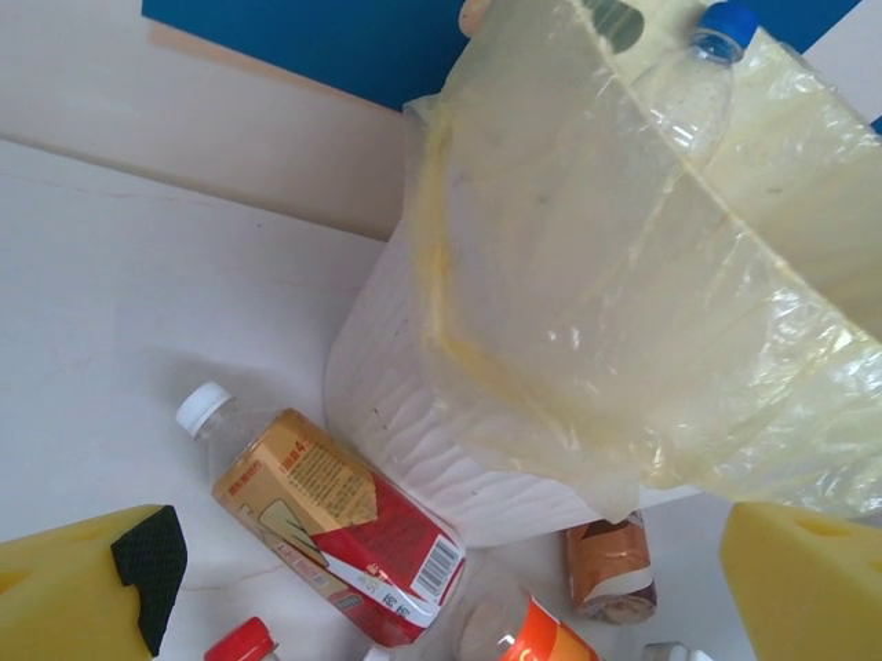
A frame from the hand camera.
### Were the blue-capped bottle at <696, 69> exchanged with an item placed at the very middle of the picture, in which direction, left or right, would the blue-capped bottle at <696, 69> be carried?
left

### To slide the blue-capped bottle at <696, 69> horizontally in the image until it touches the red-and-gold bottle at <338, 523>, which way does the blue-capped bottle at <696, 69> move, right or left?
left

### Reading the photo as a north-up map, which of the blue-capped bottle at <696, 69> or the red-and-gold bottle at <338, 523> would you reach first when walking in from its southern edge?
the red-and-gold bottle

